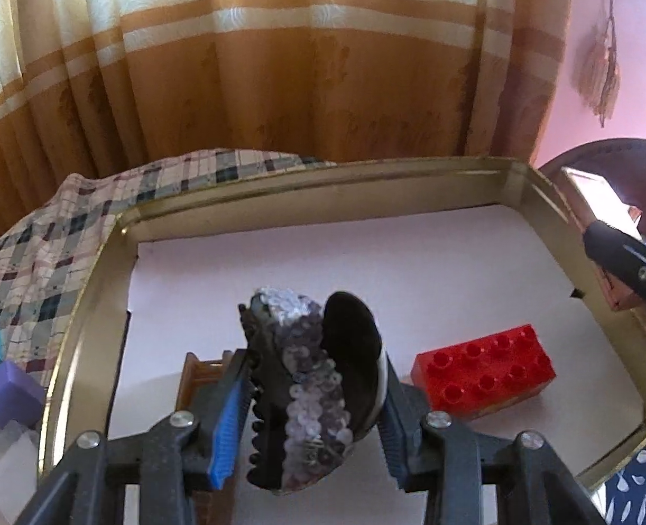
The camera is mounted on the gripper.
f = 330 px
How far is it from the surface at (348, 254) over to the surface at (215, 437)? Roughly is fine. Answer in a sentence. The real-world distance between the surface at (348, 254) and the surface at (215, 437) is approximately 147 millimetres.
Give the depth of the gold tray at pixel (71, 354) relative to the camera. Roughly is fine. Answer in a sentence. The range from the camera to the gold tray at pixel (71, 354) is 110 millimetres.
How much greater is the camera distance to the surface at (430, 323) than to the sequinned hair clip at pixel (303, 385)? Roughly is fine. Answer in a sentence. The depth gap between the sequinned hair clip at pixel (303, 385) and the farther surface at (430, 323) is 69 millimetres.
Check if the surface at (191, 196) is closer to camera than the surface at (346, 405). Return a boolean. False
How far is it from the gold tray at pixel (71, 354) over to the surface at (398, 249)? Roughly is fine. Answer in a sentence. The distance separating the gold tray at pixel (71, 354) and the surface at (398, 249) is roughly 193 millimetres.
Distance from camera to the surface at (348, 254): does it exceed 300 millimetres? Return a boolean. False
